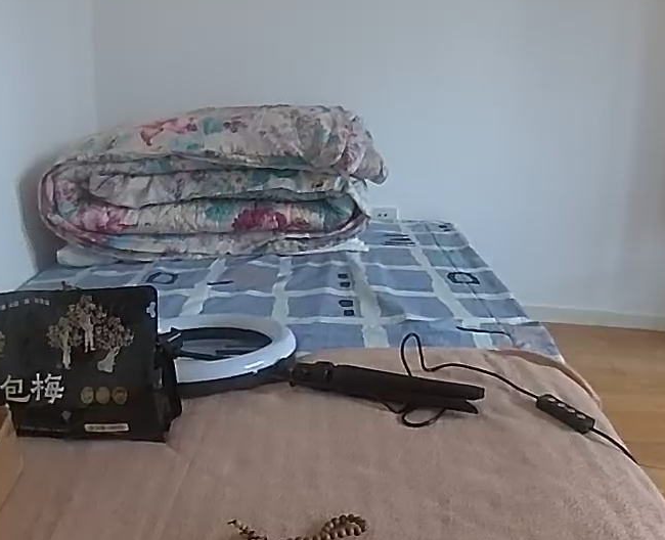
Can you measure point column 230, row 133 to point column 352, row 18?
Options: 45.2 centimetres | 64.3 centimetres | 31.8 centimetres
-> 64.3 centimetres
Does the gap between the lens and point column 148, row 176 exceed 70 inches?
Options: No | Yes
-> No
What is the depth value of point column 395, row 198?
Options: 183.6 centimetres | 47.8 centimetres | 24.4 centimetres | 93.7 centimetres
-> 183.6 centimetres
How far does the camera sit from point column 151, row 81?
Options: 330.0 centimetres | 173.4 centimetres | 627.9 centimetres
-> 173.4 centimetres
